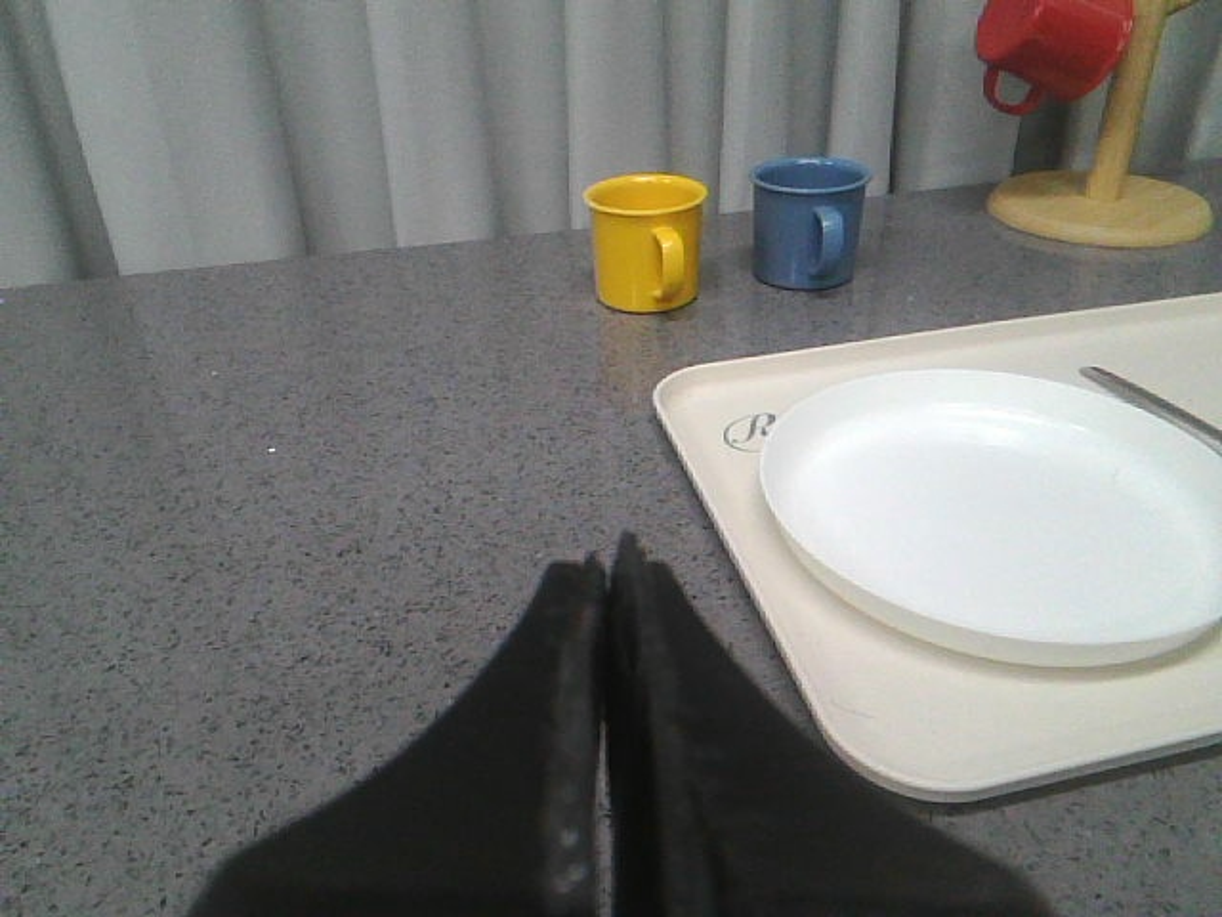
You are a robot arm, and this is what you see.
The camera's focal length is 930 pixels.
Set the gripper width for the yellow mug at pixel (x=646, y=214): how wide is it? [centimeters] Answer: 6.7 centimeters
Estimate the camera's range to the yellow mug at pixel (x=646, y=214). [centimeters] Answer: 55.1 centimeters
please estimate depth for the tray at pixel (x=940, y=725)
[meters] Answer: 0.296 meters
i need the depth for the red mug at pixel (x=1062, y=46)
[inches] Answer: 24.3 inches
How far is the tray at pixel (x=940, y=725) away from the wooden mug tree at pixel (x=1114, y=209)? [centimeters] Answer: 54.1 centimeters
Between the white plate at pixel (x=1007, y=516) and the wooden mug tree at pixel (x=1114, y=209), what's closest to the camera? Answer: the white plate
